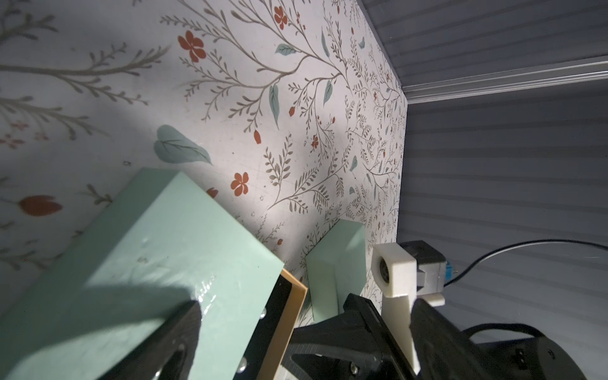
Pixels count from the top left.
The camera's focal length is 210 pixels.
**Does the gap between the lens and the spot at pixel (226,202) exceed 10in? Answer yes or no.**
no

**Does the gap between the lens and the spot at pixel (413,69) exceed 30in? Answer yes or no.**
no

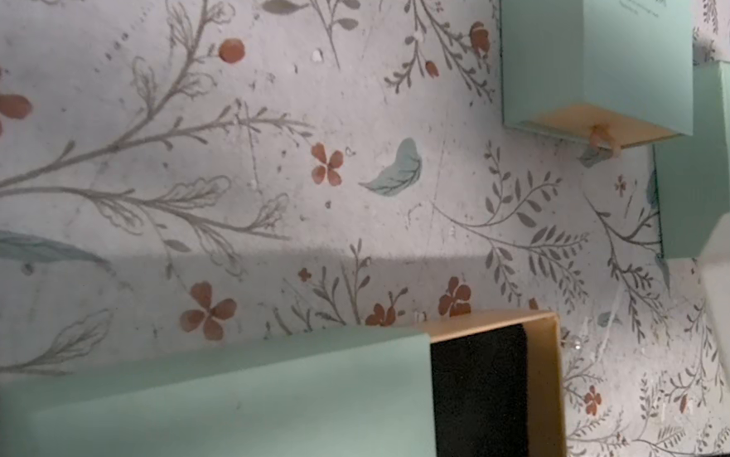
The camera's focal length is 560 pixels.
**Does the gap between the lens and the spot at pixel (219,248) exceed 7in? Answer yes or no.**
no

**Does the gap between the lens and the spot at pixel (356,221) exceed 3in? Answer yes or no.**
yes

